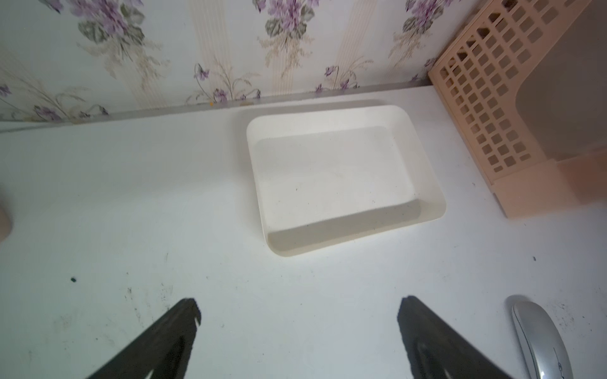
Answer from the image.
Q: Based on the wrist camera image, which vertical direction must the end effector shift to point directly at the grey mouse?
Answer: Down
How much approach distance remains between the fingertips and the grey mouse? No need to be exact.
Answer: 10 cm
gripper to the grey mouse: go left or go right?
Answer: Right
